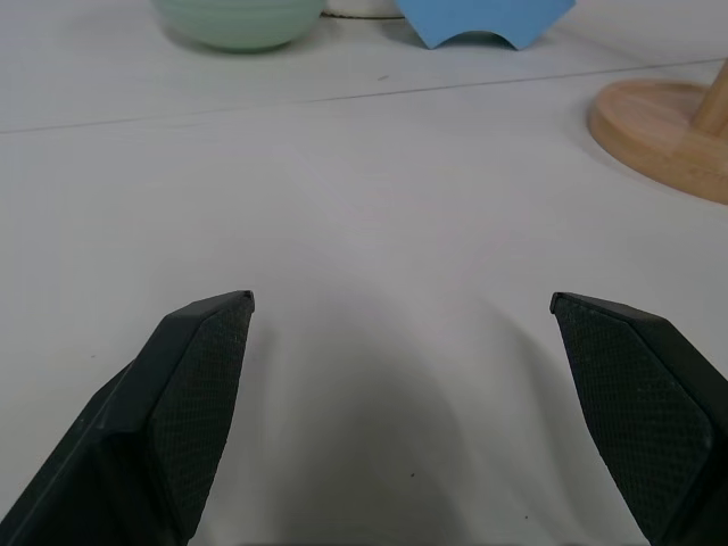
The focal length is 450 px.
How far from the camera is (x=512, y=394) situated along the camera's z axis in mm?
125

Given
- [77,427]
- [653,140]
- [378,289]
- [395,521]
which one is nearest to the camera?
[77,427]

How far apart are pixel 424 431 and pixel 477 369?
0.085ft

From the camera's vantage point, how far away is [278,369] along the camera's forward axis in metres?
0.126

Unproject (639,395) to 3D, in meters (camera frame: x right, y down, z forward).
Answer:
(0.044, 0.019, 0.071)

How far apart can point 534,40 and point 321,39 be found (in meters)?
0.172

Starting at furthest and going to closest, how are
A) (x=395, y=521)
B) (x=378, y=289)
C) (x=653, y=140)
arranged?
(x=653, y=140) → (x=378, y=289) → (x=395, y=521)

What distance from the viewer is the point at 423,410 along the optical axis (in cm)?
12.1

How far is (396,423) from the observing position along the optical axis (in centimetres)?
11.7

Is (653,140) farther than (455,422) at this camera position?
Yes

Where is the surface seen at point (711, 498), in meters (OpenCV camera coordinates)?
(0.046, 0.029, 0.059)

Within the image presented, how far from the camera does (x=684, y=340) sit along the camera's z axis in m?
0.071

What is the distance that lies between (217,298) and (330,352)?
45mm

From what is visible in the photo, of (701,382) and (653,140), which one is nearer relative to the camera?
(701,382)

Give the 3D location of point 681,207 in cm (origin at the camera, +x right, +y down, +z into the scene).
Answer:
(14.6, -3.2, 20.4)

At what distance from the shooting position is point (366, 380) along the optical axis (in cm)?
12.6

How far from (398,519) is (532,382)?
2.15 inches

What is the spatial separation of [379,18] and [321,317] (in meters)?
0.330

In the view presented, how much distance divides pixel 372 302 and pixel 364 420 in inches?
1.64

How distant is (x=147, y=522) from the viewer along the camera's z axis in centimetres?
6.1

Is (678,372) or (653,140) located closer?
(678,372)

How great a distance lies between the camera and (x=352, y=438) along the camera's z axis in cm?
11.4

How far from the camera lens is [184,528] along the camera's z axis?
0.066 metres
